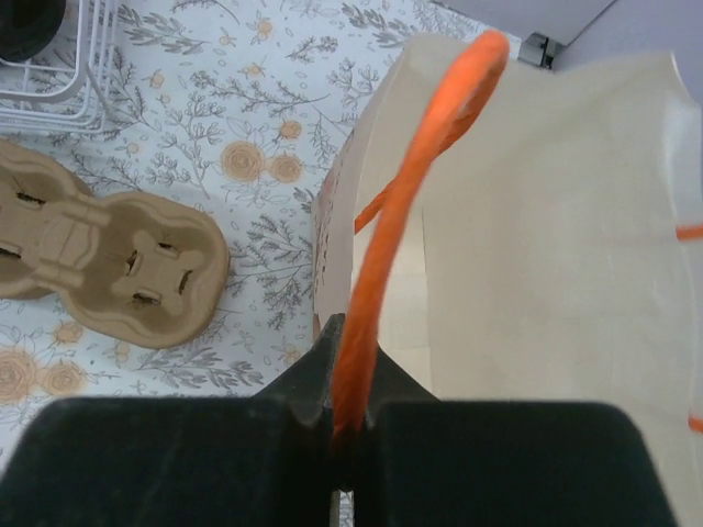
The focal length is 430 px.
**In this picture, how far from the camera is pixel (289, 208)?
[1] 40.7 centimetres
[2] 20.3 centimetres
[3] 10.1 centimetres
[4] 81.6 centimetres**
[1]

**How much larger is the depth of pixel (526, 264) than that of pixel (611, 102)?
[1] 10.6 centimetres
[2] 5.6 centimetres**
[2]

**How much distance separates the camera from pixel (133, 188)?
[1] 299.6 centimetres
[2] 38.2 centimetres
[3] 150.8 centimetres
[4] 75.9 centimetres**
[2]

**depth of pixel (617, 219)
[1] 44.4 centimetres
[2] 26.9 centimetres**
[2]

**camera to pixel (249, 392) longer than camera to pixel (279, 387)?
[1] Yes
[2] No**
[1]

